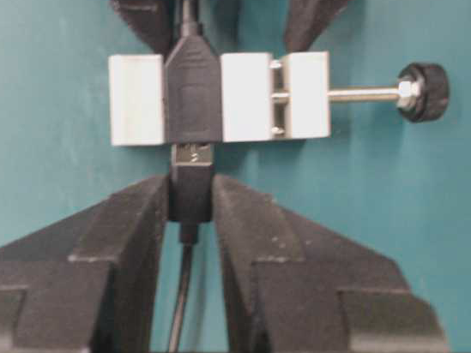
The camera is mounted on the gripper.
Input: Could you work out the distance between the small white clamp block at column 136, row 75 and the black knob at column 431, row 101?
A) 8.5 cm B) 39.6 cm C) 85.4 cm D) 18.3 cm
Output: A) 8.5 cm
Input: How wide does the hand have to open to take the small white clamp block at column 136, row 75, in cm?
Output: 1.4 cm
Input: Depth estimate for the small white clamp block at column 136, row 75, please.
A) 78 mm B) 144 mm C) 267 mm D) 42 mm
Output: B) 144 mm
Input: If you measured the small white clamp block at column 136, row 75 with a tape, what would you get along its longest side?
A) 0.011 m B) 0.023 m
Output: B) 0.023 m
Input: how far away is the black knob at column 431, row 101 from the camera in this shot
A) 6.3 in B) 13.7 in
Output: A) 6.3 in
